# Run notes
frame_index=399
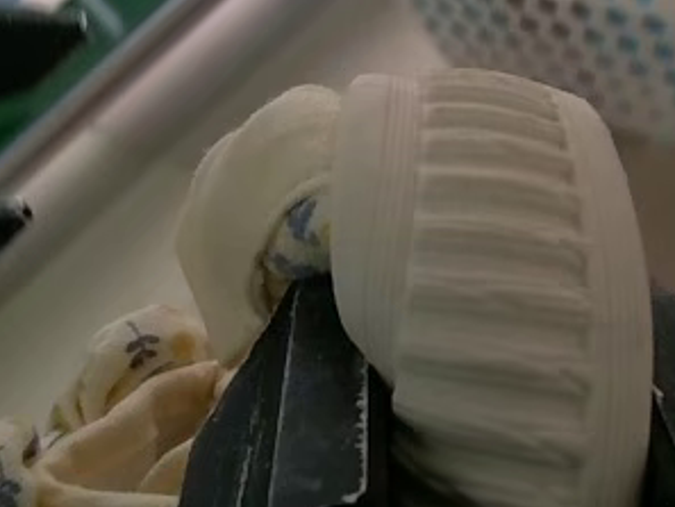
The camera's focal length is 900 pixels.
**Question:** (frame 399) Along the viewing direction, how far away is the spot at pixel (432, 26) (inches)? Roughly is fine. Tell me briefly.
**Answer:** Its depth is about 15 inches.

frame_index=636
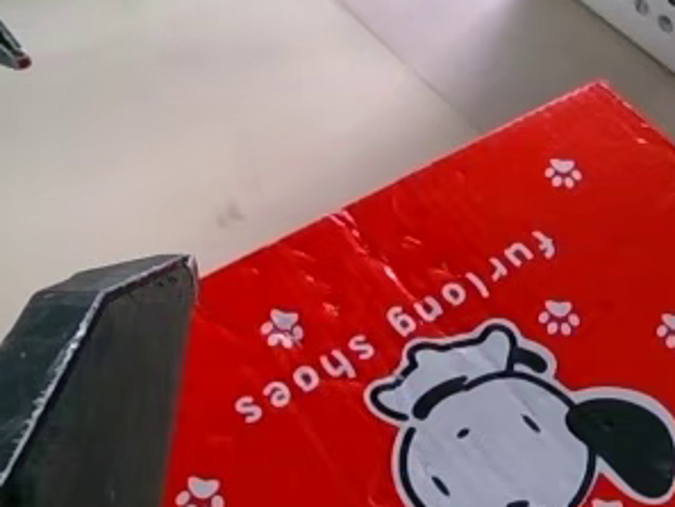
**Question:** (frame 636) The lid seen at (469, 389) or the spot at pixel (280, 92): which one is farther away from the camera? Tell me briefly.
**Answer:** The spot at pixel (280, 92) sits farther back.

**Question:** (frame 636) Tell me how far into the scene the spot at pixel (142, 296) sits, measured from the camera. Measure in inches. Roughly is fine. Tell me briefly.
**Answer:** Approximately 3 inches.

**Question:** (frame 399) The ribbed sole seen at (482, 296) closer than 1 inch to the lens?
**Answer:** No.

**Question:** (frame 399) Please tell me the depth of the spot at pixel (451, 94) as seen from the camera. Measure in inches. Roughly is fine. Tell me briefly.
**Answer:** Close to 3 inches.

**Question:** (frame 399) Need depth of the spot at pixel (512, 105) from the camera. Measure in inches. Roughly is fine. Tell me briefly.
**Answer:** Depth: 3 inches.

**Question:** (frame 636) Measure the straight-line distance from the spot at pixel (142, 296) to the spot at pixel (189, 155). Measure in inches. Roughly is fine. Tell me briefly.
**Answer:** 10 inches

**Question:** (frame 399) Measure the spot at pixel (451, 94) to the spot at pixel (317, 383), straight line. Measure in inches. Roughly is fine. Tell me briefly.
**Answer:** Estimated: 1 inch.

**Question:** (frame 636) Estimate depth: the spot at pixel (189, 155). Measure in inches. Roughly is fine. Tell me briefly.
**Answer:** About 14 inches.

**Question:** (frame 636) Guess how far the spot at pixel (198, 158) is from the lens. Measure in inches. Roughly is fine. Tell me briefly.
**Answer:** Roughly 14 inches from the viewpoint.

